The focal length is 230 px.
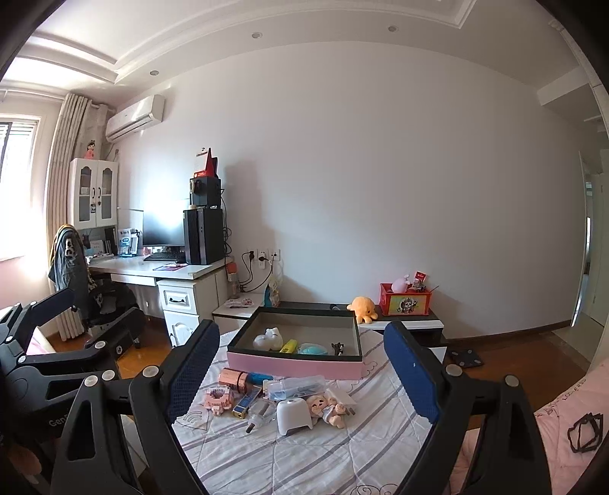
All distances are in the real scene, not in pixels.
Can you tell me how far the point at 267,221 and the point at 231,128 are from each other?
2.724 feet

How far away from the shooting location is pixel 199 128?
5.344 ft

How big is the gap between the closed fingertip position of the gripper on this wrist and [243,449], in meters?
0.28

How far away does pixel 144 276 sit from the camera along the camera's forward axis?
1.28m

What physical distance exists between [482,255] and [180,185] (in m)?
2.53

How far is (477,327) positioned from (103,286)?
10.024 ft

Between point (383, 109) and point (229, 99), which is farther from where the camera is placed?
point (229, 99)

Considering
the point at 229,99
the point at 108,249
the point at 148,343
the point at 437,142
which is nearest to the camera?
the point at 437,142

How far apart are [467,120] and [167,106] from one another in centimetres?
269.4

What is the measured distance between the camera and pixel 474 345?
1.50 meters

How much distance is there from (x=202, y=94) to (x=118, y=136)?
1.10 m

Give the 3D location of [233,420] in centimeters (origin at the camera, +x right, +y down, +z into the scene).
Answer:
(-10.9, 26.2, 30.8)

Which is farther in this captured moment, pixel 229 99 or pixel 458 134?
pixel 229 99

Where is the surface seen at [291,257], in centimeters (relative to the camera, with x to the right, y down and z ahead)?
(-6.2, -2.5, 166.7)

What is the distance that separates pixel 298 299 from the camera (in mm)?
1707

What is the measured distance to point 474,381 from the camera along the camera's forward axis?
6.0 cm

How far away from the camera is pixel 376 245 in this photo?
1561 millimetres

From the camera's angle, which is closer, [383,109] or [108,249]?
[383,109]

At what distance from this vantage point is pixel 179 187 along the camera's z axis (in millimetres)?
1731

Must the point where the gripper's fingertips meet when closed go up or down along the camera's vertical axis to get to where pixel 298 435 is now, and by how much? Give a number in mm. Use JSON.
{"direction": "down", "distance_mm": 228}

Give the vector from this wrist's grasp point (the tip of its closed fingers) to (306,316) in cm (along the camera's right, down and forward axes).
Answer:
(1.7, 12.2, 52.7)

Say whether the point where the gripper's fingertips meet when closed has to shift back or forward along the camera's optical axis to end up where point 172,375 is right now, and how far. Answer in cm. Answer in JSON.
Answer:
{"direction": "back", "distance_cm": 6.2}

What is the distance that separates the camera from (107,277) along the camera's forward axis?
4.556 ft

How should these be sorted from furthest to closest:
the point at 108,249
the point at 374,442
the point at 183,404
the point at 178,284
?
the point at 108,249 > the point at 178,284 > the point at 374,442 > the point at 183,404

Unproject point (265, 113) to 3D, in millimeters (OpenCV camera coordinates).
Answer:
(-262, -1127, 1534)

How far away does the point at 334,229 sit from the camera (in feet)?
5.22

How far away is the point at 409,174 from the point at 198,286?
1573mm
